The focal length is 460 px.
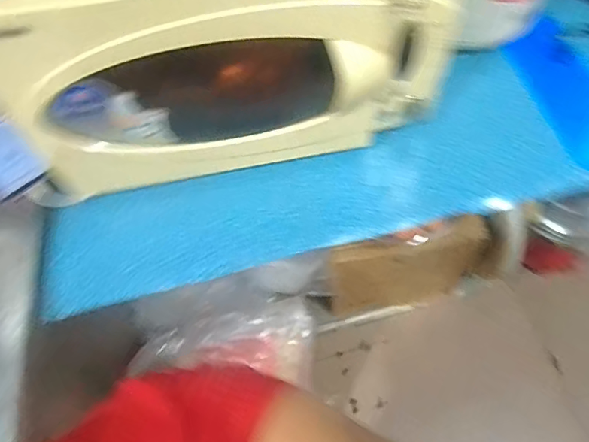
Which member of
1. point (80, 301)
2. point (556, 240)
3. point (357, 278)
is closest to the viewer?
point (80, 301)

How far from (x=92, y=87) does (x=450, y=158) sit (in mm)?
470

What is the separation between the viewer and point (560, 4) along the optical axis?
793 mm

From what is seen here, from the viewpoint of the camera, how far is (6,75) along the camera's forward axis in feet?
1.56

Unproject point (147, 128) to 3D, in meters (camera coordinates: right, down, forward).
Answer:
(-0.175, -0.114, 0.560)

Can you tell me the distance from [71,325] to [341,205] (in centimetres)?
61.5

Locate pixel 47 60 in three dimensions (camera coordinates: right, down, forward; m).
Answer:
(-0.243, -0.160, 0.457)

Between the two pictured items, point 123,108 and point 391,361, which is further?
point 391,361

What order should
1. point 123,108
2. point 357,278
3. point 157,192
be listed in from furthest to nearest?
point 357,278 > point 157,192 > point 123,108

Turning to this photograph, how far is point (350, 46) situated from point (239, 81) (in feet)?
0.77

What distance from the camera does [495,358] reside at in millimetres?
1407

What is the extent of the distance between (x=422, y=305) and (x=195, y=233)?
857 mm

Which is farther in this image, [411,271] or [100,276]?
[411,271]

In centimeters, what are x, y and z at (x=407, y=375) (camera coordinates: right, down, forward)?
(31.1, 41.3, 128.8)

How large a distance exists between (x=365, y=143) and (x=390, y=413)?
33.83 inches

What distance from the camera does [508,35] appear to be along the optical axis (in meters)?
0.72

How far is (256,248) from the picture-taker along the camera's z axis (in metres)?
0.62

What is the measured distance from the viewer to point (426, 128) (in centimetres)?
65.7

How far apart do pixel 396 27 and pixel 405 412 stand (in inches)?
41.57

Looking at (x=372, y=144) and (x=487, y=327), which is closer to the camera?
(x=372, y=144)

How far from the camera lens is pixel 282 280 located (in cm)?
98.8

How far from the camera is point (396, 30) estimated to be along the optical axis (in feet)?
1.62

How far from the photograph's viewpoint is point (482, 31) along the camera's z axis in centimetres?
69.4
